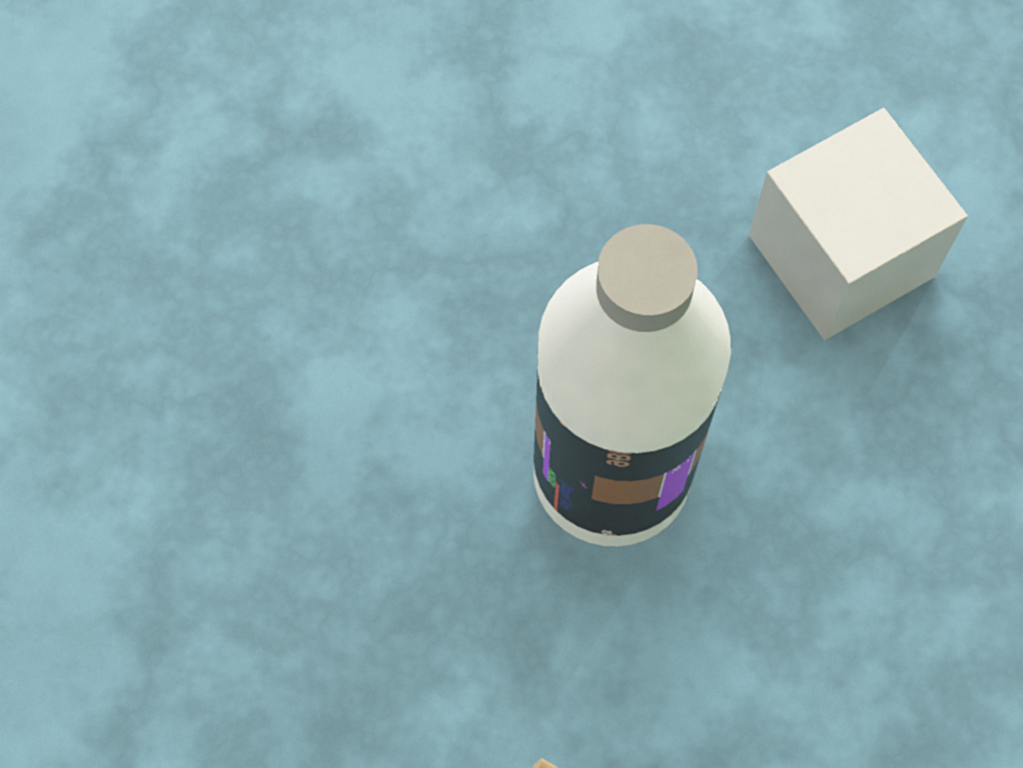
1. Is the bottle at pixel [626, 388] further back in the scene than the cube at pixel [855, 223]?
no
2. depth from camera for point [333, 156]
approx. 0.746m
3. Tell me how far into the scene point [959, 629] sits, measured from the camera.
approx. 0.671m
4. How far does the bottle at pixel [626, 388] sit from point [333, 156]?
approx. 0.250m
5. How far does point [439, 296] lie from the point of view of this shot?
approx. 0.722m
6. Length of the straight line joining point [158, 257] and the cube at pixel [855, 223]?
approx. 0.288m
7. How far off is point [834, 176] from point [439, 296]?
approx. 0.169m
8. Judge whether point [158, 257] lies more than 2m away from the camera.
no
